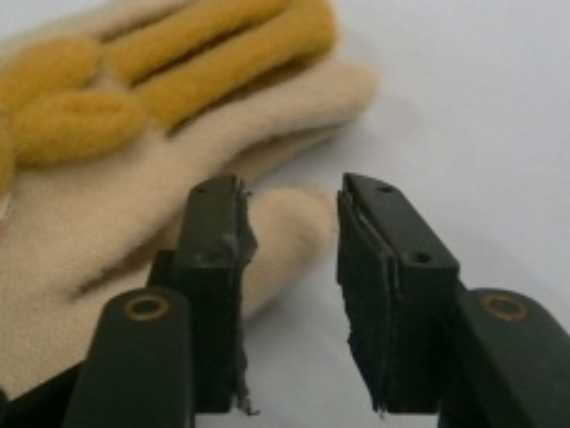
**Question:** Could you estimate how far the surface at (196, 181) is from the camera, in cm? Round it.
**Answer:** Approximately 12 centimeters.

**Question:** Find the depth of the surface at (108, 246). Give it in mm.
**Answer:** Approximately 97 millimeters.

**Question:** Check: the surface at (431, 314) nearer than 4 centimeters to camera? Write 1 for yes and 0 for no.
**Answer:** 0

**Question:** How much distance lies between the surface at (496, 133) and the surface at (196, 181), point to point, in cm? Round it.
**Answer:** The distance is about 9 centimeters.

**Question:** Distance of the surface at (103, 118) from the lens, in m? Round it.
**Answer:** It's about 0.10 meters away.

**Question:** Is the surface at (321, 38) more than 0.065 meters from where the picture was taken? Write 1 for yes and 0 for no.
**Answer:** 1

